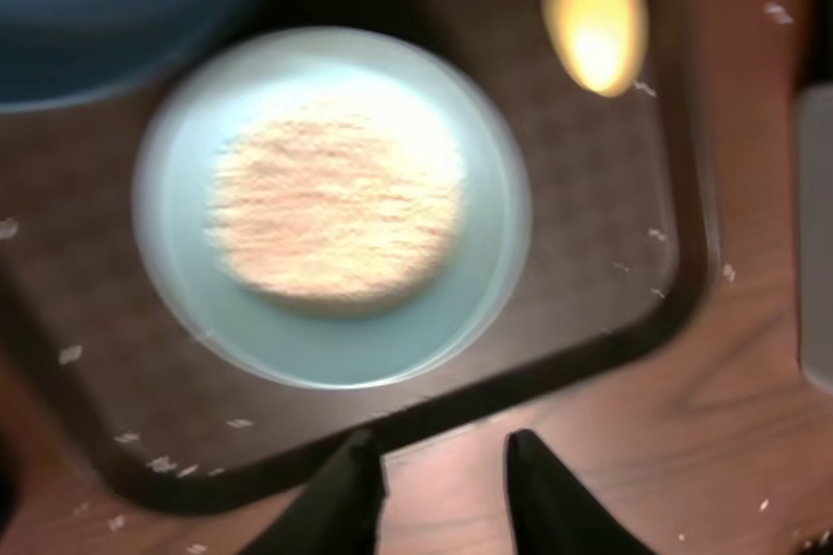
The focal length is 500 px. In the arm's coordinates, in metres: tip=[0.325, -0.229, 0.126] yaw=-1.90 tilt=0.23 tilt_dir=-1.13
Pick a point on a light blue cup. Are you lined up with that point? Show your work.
Light blue cup: at (306, 352)
Spot straight below the gripper: (388, 274)
Offset right in the image ≈ -0.033 m
Offset up in the image ≈ -0.022 m
Image right, in the arm's axes = (cos(yaw), sin(yaw)) = (cos(-1.90), sin(-1.90)) = (-0.323, -0.946)
Image up, in the arm's axes = (-sin(yaw), cos(yaw)) = (0.946, -0.323)
Move = offset right × image right + offset up × image up = -0.033 × (-0.323, -0.946) + (-0.022) × (0.946, -0.323) = (-0.010, 0.038) m
New position = tip + move = (0.325, -0.229) + (-0.010, 0.038) = (0.315, -0.191) m
Length of the move = √((-0.010)² + 0.038²) = 0.039 m
Lined up (within 0.02 m)? 0.039 ≥ 0.02, so no
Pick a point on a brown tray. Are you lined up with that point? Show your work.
Brown tray: at (39, 167)
Spot straight below the gripper: (388, 274)
Offset right in the image ≈ -0.130 m
Offset up in the image ≈ 0.043 m
Image right, in the arm's axes = (cos(yaw), sin(yaw)) = (cos(-1.90), sin(-1.90)) = (-0.323, -0.946)
Image up, in the arm's axes = (-sin(yaw), cos(yaw)) = (0.946, -0.323)
Move = offset right × image right + offset up × image up = -0.130 × (-0.323, -0.946) + 0.043 × (0.946, -0.323) = (0.083, 0.109) m
New position = tip + move = (0.325, -0.229) + (0.083, 0.109) = (0.408, -0.120) m
Length of the move = √(0.083² + 0.109²) = 0.137 m
Lined up (within 0.02 m)? 0.137 ≥ 0.02, so no
